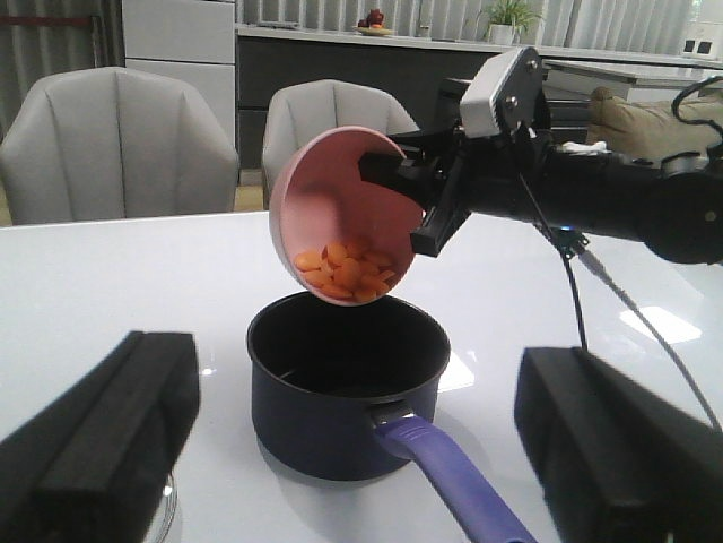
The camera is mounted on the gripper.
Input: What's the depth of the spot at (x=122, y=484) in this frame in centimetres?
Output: 7.9 centimeters
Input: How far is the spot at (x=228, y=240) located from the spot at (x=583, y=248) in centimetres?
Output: 57.1 centimeters
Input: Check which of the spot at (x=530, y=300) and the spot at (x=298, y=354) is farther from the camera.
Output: the spot at (x=530, y=300)
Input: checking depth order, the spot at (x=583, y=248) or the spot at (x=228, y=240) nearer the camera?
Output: the spot at (x=583, y=248)
